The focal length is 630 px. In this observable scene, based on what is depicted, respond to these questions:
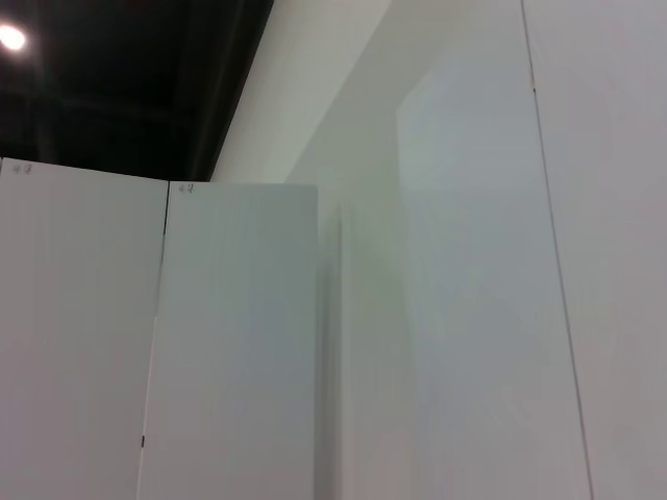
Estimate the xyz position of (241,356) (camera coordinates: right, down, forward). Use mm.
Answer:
(-195, 206, 1242)

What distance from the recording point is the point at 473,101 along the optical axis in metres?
0.853

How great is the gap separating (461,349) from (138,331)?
702 mm

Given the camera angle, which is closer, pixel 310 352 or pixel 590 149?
pixel 590 149

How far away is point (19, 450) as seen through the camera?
113.3cm

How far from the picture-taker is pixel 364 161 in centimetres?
119.9

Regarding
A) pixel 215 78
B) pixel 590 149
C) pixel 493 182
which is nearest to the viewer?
pixel 590 149

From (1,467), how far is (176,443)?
0.301 meters

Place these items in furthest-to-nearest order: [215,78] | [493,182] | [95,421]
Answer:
[215,78], [95,421], [493,182]

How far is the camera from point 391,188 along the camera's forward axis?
3.502ft

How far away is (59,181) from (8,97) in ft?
7.841

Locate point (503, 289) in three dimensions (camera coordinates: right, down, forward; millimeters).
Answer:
(192, 43, 742)

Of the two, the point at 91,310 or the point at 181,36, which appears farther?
the point at 181,36

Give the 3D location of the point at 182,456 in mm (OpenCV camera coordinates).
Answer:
(-287, 374, 1160)

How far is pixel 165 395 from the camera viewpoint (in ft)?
3.938

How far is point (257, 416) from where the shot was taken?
47.27 inches

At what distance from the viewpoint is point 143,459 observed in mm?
1152

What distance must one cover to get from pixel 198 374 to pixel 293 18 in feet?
3.629

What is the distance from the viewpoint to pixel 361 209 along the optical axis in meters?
1.180

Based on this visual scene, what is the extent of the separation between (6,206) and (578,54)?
3.723 ft

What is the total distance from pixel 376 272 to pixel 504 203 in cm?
36.0

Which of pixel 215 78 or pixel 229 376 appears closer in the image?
pixel 229 376

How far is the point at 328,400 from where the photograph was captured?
1216 mm
